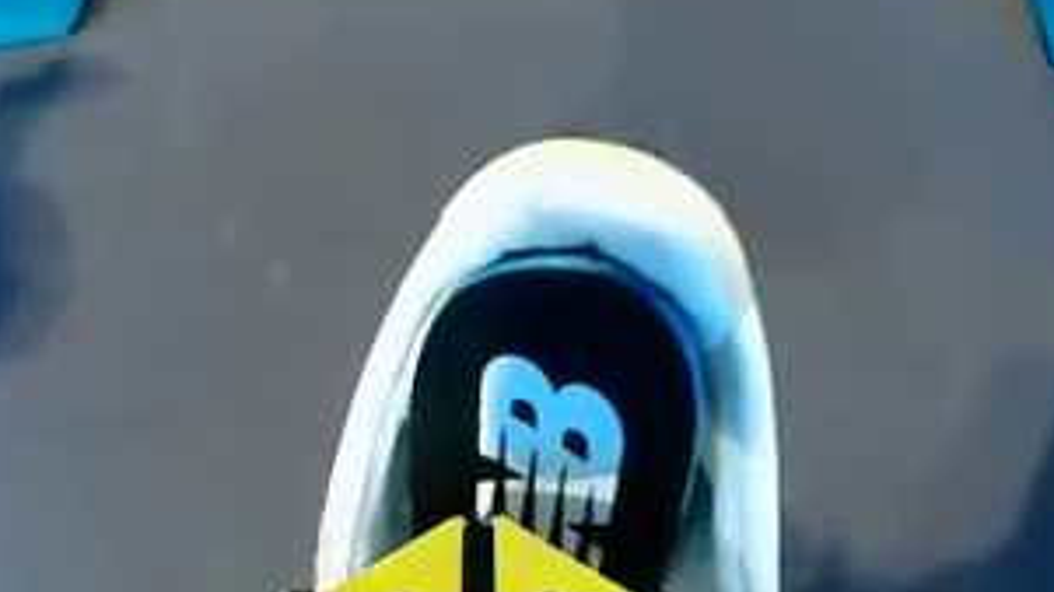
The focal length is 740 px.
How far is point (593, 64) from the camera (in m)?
0.24
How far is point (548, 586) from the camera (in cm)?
9.2
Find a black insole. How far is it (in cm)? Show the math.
Location: (551, 397)
Edges: (415, 375), (696, 448)
Span in pixels = √((696 − 415)² + (448 − 375)²) = 290 px
True span ≈ 5.5 cm
Depth = focal length × true span ÷ span in pixels = 740 × 5.5 ÷ 290 = 14.0 cm
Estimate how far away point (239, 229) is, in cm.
24.5
